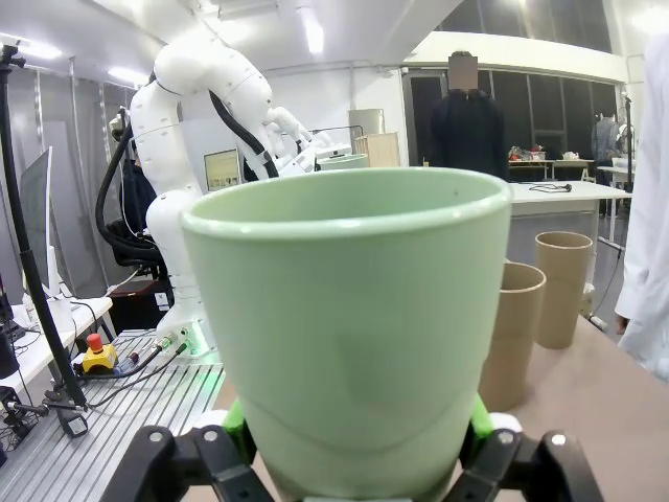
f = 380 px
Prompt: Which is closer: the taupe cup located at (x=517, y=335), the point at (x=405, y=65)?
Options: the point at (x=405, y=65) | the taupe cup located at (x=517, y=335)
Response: the taupe cup located at (x=517, y=335)

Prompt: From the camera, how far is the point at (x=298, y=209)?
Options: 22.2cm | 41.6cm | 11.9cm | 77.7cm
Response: 11.9cm

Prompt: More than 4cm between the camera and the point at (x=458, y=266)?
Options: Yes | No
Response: Yes

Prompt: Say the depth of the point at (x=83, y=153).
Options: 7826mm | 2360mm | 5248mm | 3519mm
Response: 3519mm

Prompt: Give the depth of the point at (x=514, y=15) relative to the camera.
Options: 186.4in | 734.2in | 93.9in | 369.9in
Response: 186.4in

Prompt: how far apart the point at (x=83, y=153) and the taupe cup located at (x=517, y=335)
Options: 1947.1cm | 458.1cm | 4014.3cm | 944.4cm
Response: 458.1cm

